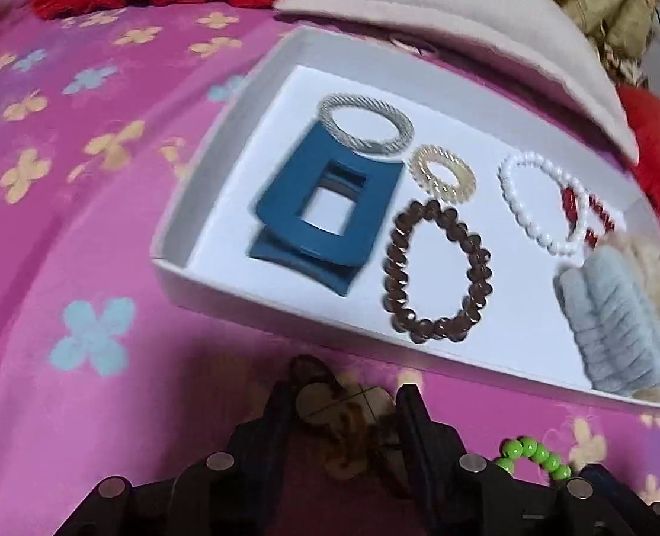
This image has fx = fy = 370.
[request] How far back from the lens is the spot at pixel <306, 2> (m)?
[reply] It's about 0.269 m away.
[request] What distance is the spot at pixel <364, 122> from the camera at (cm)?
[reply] I'd say 21.7 cm.
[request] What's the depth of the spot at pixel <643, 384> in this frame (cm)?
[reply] Estimated at 12.9 cm.
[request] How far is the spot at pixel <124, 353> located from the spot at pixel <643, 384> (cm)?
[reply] approx 24.1 cm
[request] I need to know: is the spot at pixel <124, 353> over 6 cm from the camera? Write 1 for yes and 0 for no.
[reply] 1
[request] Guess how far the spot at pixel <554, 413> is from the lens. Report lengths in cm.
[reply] Approximately 14.9 cm.
